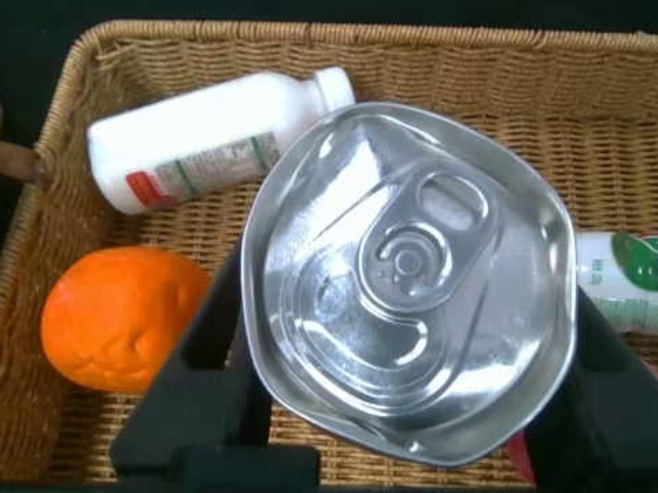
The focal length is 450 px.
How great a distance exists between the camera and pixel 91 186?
10.51 inches

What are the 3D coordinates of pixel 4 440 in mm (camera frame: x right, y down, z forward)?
(-150, 90, 212)

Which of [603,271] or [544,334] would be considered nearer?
[544,334]

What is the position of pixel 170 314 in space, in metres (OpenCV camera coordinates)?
(-0.070, 0.030, 0.202)

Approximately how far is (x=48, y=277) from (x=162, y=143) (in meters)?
0.09

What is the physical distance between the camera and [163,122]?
251 mm

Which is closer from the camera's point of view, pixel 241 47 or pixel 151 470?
pixel 151 470

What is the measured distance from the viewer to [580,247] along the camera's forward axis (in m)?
0.21

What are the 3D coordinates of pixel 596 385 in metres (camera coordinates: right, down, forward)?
(0.052, 0.027, 0.083)

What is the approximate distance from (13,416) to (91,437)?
0.141 ft

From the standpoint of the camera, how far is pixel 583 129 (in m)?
0.30

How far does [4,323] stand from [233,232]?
0.12 meters

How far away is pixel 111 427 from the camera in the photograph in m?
0.25

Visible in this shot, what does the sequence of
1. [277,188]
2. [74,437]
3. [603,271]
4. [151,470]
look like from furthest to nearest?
[74,437]
[603,271]
[277,188]
[151,470]

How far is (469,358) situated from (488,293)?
13mm

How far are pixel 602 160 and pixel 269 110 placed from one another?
0.728ft

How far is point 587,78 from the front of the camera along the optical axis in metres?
0.27

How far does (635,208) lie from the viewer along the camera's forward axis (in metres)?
0.28

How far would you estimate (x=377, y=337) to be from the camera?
8.6cm

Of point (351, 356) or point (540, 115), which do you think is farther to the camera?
point (540, 115)

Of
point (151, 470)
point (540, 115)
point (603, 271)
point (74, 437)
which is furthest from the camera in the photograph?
point (540, 115)

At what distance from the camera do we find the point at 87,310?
7.76 inches

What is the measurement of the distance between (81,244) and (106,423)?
0.10 meters
